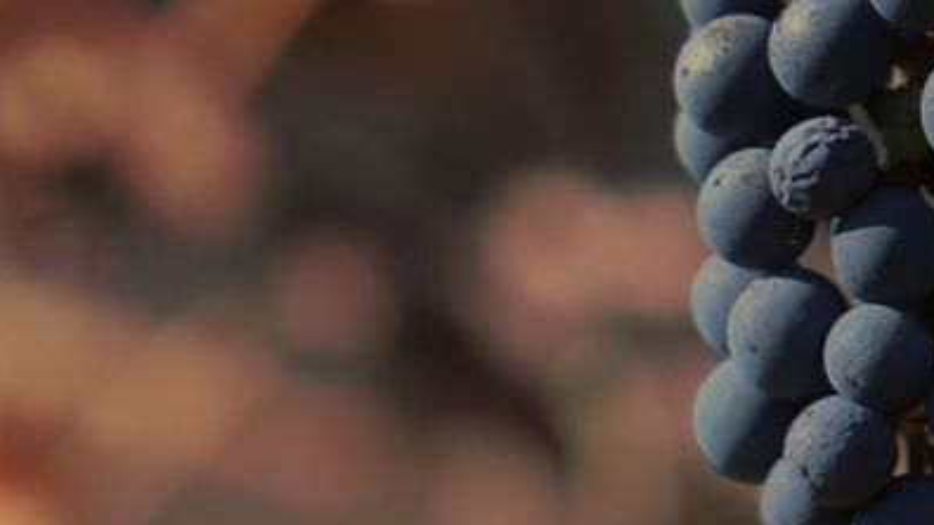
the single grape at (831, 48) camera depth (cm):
36.3
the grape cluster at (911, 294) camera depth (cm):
36.5
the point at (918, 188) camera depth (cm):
37.4
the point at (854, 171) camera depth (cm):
36.7
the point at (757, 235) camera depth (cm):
37.7
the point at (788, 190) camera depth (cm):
36.8
